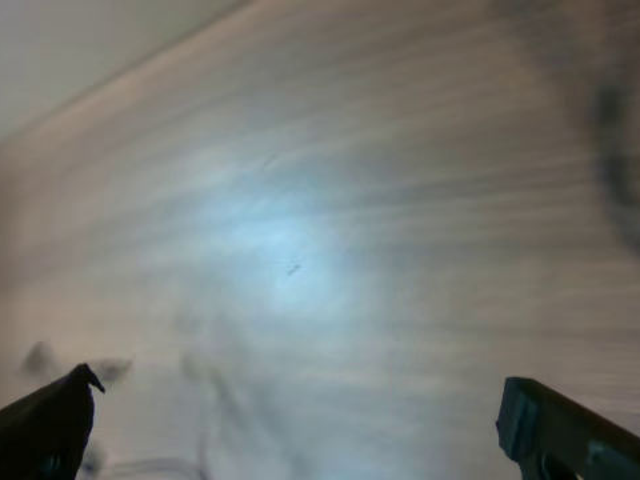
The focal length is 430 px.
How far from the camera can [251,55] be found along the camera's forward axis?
441mm

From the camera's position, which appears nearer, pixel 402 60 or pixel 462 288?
pixel 462 288

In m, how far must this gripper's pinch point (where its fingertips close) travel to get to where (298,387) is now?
0.326

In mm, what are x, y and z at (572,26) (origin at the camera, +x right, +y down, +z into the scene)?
(167, -142, 291)

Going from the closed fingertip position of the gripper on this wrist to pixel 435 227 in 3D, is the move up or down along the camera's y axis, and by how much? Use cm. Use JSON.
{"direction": "up", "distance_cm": 4.4}

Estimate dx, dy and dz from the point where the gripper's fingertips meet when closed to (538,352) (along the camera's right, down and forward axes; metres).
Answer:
(0.152, 0.042, 0.204)

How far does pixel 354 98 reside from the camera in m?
0.377

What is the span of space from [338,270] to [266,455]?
202mm

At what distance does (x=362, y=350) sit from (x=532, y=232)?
0.534 feet

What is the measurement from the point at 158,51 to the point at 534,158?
0.448m

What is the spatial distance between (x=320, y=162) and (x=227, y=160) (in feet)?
0.388

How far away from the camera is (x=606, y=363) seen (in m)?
0.279

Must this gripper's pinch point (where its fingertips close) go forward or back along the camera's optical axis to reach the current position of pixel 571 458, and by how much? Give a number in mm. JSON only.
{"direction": "back", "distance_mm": 19}

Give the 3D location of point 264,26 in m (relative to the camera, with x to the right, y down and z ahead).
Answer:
(-0.056, -0.216, 0.433)

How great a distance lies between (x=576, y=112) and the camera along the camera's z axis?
0.289 m

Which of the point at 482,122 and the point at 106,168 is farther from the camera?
the point at 106,168

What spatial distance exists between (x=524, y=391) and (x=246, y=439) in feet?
1.328

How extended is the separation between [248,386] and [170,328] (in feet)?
0.431

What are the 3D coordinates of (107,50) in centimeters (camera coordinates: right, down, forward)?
(-26.0, -23.2, 51.4)

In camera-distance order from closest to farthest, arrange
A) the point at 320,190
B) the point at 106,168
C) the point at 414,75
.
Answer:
1. the point at 414,75
2. the point at 320,190
3. the point at 106,168

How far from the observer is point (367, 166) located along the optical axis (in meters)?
0.369

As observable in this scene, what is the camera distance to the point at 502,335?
31.1 centimetres

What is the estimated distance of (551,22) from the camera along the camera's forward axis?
29.7cm

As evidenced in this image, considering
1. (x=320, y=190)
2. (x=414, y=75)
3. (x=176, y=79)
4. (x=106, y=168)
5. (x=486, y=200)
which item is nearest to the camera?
(x=486, y=200)

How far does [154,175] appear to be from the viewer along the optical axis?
1.717ft

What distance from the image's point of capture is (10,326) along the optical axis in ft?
2.410

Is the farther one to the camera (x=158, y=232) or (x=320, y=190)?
(x=158, y=232)
